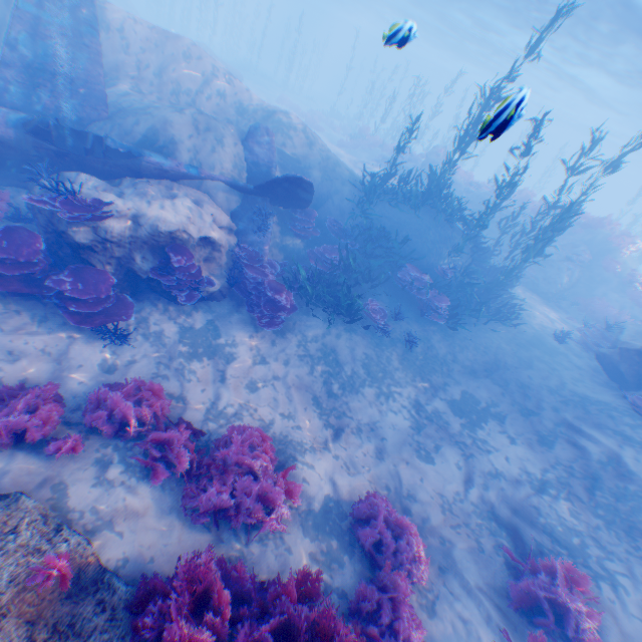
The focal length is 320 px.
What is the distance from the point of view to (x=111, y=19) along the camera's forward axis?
12023 mm

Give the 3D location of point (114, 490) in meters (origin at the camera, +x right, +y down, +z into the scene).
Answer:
(-3.10, 2.54, 4.82)

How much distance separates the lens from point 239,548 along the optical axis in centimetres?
487

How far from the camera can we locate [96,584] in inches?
150

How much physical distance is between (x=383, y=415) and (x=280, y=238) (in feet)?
22.1

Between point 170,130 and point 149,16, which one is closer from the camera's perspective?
point 170,130

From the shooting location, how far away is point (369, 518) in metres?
6.00

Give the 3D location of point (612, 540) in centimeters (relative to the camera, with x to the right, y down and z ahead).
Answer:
(592, 445, 652)

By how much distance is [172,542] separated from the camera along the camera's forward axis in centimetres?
459

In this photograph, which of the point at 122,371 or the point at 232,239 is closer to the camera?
the point at 122,371

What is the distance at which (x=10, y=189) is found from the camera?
857cm

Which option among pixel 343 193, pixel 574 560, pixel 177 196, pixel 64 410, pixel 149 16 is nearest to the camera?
pixel 64 410

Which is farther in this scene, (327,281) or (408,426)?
(327,281)

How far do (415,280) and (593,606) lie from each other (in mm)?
8907

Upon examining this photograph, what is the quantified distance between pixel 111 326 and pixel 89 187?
349cm

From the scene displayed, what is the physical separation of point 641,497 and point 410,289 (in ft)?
25.5

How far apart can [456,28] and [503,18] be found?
36.8ft

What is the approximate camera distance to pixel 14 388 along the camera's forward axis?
18.1 ft

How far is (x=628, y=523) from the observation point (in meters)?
6.75

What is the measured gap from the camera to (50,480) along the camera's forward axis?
4.55 metres

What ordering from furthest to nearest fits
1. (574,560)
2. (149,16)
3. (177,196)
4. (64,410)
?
(149,16) → (177,196) → (574,560) → (64,410)

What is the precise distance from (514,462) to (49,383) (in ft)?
33.6

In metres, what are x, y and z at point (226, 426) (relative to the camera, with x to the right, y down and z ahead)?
(-2.02, 2.25, 6.82)
